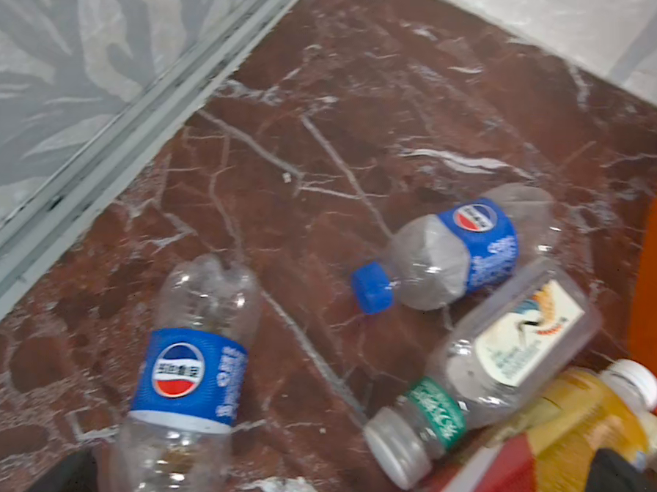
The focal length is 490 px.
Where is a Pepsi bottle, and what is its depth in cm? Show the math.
Location: (174, 433)
Edge pixels: (128, 413), (229, 435)
Apparent span = sqrt((229 - 128)**2 + (435 - 413)**2) = 103 px
Physical span ~ 5.4 cm
Depth = focal length * physical span / apparent span = 490 * 5.4 / 103 = 25.7 cm
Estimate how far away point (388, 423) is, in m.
0.29
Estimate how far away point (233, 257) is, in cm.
36.4
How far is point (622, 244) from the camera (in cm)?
42.6
